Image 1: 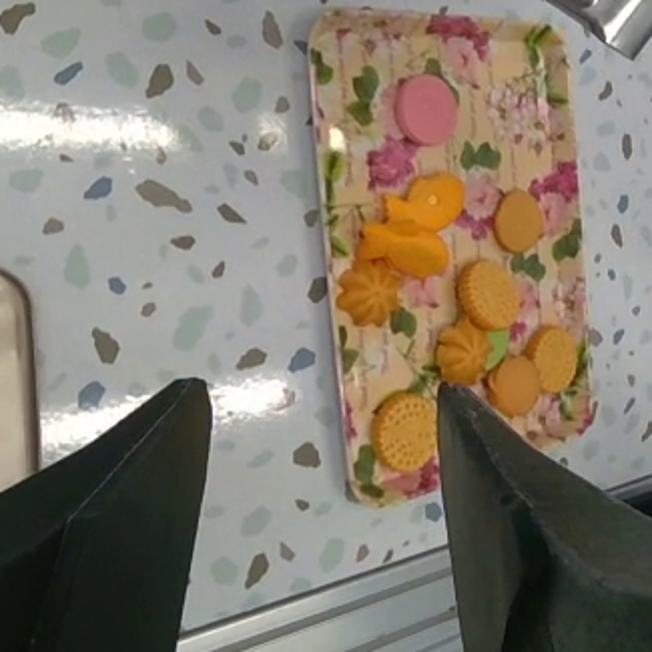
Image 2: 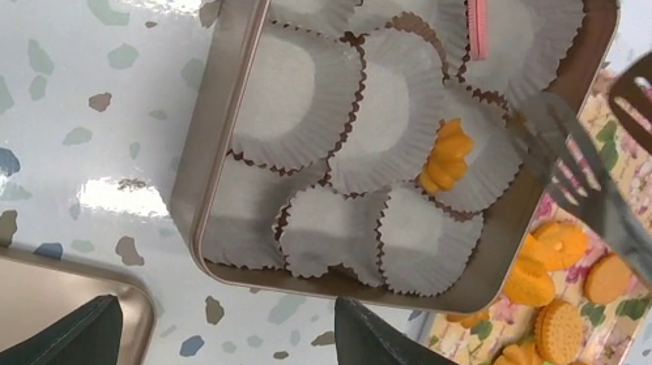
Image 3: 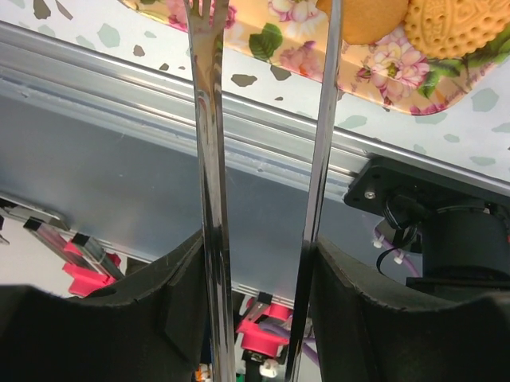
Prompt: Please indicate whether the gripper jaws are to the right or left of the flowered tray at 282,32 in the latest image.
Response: left

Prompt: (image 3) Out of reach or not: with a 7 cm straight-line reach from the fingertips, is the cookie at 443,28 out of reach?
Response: Yes.

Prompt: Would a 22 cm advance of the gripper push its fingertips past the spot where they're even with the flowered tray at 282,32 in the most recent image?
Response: Yes.

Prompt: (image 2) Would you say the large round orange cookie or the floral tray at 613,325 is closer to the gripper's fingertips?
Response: large round orange cookie

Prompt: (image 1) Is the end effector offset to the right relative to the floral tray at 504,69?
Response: No.

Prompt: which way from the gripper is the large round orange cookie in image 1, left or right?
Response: right

